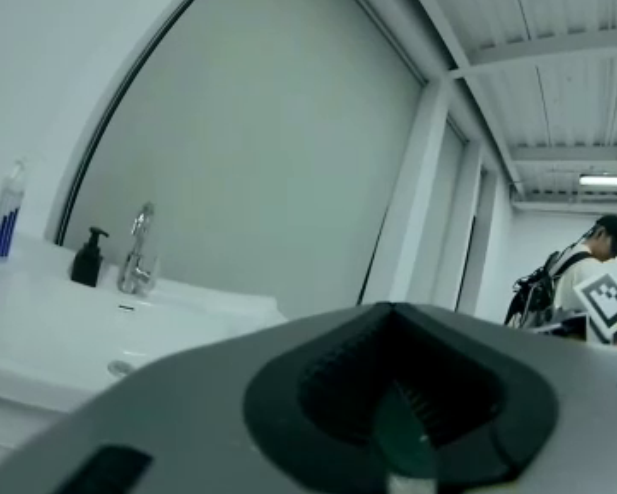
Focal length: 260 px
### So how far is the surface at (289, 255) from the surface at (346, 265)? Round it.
Roughly 0.4 m.

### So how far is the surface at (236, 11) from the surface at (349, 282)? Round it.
Roughly 1.6 m.

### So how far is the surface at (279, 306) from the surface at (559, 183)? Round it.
Roughly 4.1 m.

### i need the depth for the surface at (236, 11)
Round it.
The surface at (236, 11) sits about 0.8 m away.

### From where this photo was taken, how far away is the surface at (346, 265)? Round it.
The camera is 1.6 m from the surface at (346, 265).

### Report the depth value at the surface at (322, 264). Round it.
The surface at (322, 264) sits about 1.5 m away.

